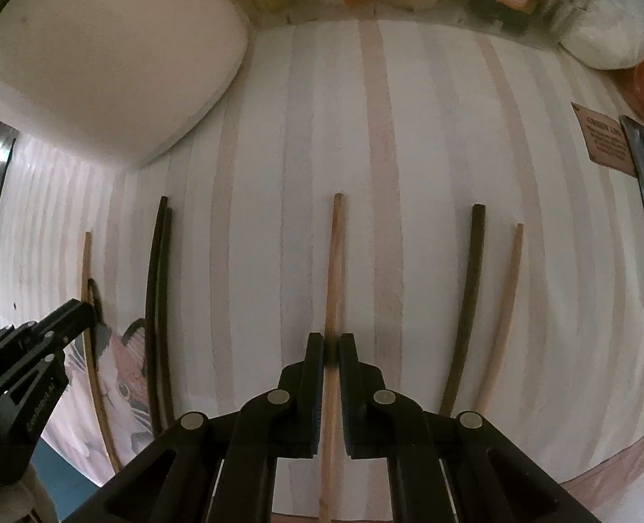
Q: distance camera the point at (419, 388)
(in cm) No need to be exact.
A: 11cm.
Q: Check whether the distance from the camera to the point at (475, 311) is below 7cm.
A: no
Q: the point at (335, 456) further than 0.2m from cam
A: no
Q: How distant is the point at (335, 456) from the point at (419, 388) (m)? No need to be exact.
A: Approximately 0.06m.
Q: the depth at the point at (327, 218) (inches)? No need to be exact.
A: 5in or so.
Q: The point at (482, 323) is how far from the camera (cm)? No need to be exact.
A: The point at (482, 323) sits about 11cm away.
